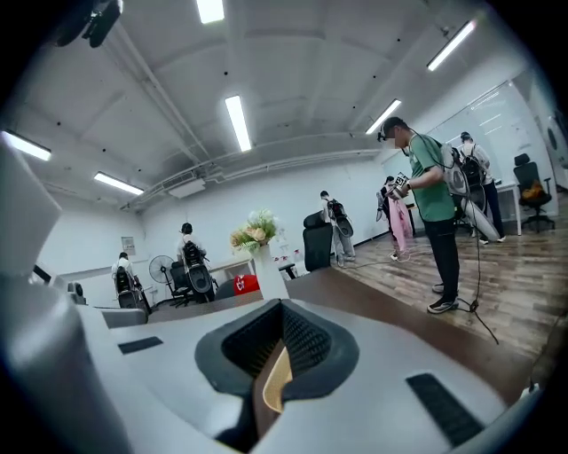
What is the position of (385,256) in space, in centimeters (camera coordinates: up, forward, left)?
(-43.9, 213.3, -188.6)

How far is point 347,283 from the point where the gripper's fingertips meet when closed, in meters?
0.46

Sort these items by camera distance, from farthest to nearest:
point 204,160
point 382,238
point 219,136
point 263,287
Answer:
point 382,238 → point 204,160 → point 219,136 → point 263,287

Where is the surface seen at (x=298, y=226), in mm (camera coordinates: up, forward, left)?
(164, 3399, -373)

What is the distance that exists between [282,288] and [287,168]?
3.69 metres

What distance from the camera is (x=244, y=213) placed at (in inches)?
133.01

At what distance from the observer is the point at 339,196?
11.747 ft

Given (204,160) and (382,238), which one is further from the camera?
(382,238)

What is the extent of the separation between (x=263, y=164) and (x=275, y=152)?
849 millimetres

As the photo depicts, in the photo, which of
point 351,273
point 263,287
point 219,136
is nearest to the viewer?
point 263,287

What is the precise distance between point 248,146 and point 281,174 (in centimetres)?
143.8

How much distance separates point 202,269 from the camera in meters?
1.99

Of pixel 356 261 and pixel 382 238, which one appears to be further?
pixel 382 238

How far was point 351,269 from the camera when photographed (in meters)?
2.21

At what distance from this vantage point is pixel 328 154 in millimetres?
3147

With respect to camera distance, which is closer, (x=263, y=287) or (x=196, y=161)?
(x=263, y=287)

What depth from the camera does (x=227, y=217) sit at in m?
3.35

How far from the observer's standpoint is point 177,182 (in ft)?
8.25

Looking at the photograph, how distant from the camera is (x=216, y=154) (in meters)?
2.99

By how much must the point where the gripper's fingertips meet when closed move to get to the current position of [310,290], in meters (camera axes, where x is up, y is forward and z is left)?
(-0.180, 0.409, -0.113)

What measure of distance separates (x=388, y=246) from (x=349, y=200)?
165.0 cm

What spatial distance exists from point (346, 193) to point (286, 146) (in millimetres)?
2201

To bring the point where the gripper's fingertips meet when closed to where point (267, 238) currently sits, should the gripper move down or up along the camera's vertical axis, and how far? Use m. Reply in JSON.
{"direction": "up", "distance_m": 0.033}

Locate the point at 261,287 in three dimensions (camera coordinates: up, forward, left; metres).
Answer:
(-0.194, 0.455, 0.080)

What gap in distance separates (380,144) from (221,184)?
531.7 centimetres

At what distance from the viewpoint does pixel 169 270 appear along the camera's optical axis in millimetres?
2894

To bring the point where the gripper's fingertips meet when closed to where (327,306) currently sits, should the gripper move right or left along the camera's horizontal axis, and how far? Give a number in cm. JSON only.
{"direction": "right", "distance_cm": 13.9}
